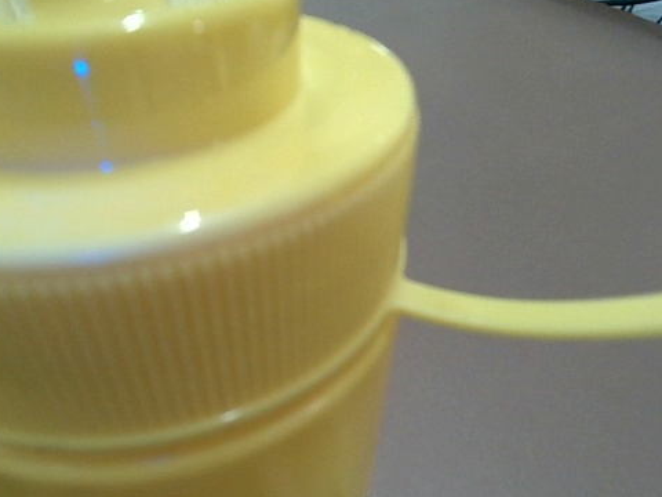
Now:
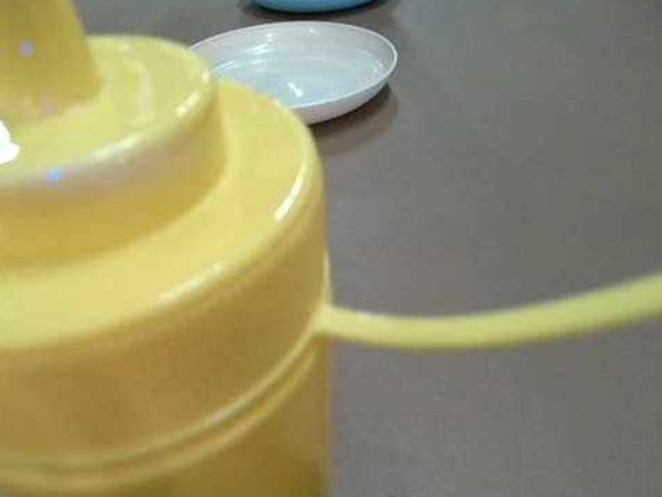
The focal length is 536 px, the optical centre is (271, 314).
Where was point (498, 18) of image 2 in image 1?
[352, 13]
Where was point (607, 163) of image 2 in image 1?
[472, 139]
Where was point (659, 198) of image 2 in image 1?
[524, 166]
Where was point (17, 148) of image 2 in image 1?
moved
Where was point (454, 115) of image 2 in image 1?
hidden
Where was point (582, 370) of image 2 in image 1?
[483, 346]
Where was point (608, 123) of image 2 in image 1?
[467, 101]
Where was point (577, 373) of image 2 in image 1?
[478, 350]
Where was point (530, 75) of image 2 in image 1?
hidden
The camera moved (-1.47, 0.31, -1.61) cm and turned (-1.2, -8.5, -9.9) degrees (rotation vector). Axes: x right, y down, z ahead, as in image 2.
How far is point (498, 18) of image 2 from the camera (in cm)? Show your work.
In image 1: (352, 13)
Lens distortion: small
With the camera's turn undone = (352, 13) rotated by (1.2, 8.5, 9.9) degrees = (492, 12)
Parallax in x = 492 - 498 = -6 px, too small to triangulate
Depth by eye: about 54.0 cm
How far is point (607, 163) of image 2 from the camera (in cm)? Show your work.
In image 1: (472, 139)
Lens distortion: small
With the camera's turn undone = (472, 139) rotated by (1.2, 8.5, 9.9) degrees = (602, 160)
Parallax in x = 602 - 607 = -5 px, too small to triangulate
Depth by eye: about 33.9 cm
